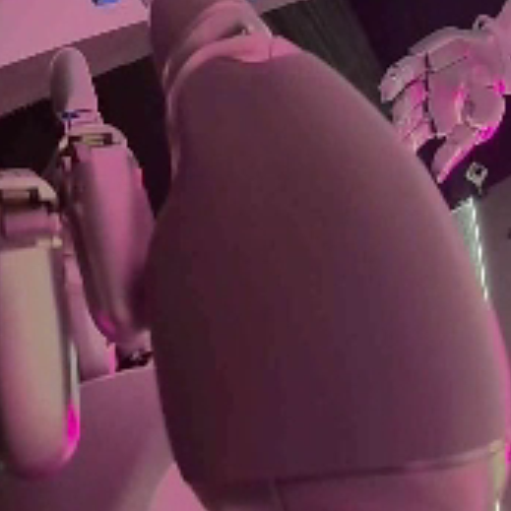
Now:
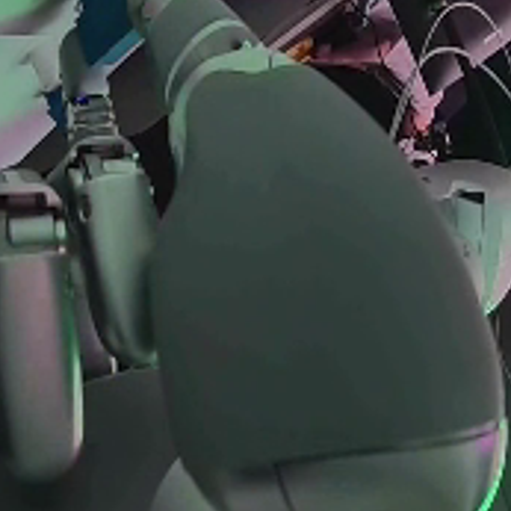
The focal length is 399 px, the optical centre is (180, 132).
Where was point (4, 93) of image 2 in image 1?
out of view
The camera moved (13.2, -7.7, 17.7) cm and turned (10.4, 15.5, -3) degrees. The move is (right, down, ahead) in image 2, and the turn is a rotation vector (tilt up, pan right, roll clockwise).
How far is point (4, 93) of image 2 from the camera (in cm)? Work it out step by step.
Same point in image 1: out of view, so can't triangulate
Depth by eye ≈ 19.1 cm
